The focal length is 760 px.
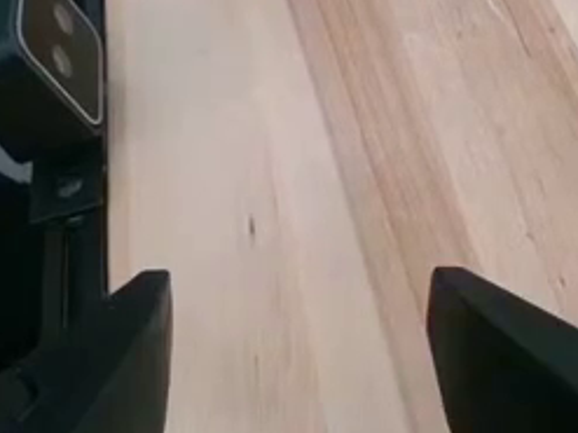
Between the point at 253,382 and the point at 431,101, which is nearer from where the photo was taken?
the point at 253,382

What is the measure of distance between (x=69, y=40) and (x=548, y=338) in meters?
0.178

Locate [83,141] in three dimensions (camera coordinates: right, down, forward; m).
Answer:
(-0.062, -0.022, 0.223)

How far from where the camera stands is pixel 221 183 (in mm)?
221

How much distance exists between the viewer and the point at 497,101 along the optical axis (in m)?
0.211

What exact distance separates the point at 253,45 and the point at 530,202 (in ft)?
0.340

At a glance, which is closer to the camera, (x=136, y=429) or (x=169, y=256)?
(x=136, y=429)

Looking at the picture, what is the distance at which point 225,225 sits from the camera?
21.3cm

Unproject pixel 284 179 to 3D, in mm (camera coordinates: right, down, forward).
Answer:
(-2, -11, 216)

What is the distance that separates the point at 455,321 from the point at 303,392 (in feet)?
0.292

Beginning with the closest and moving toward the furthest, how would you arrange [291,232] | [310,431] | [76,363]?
[76,363], [310,431], [291,232]

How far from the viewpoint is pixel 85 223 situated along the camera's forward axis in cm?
22.6

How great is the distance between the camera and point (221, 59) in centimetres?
24.8

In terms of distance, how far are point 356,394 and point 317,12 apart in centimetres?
12.7

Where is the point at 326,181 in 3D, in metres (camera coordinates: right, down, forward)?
(0.010, -0.010, 0.212)

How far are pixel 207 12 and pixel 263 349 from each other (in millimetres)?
127

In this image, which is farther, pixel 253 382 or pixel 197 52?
pixel 197 52

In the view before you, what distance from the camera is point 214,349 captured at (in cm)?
19.5

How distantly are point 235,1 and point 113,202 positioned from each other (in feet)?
0.278

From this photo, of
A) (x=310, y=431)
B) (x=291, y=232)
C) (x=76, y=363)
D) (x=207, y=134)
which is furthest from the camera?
(x=207, y=134)

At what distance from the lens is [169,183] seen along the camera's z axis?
22.6cm

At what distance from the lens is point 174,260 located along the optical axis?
0.212 m

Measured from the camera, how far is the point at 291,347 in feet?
0.623
